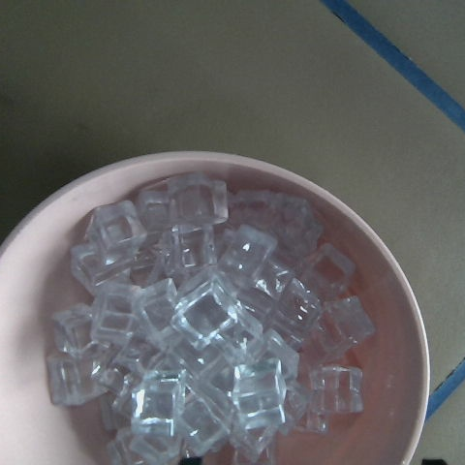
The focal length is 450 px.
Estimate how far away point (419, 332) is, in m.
0.194
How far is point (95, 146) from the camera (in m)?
0.276
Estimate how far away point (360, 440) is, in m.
0.236
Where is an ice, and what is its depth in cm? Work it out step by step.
Position in the image: (336, 385)
Endpoints: (335, 365), (337, 412)
Apparent size = √((337 - 335)² + (412 - 365)²) = 47 px
Actual size ≈ 2.5 cm
Distance from the camera = focal length · actual size / apparent size = 450 · 2.5 / 47 = 23.9 cm
